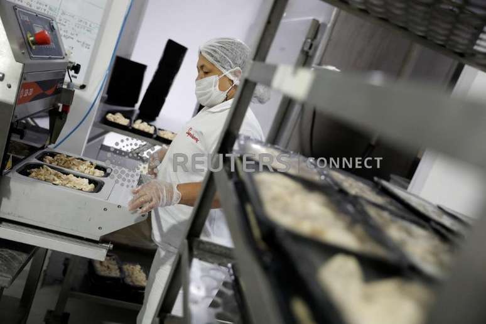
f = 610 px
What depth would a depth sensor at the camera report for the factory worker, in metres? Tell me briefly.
Relative to the camera, the factory worker sits at a depth of 1.92 m.
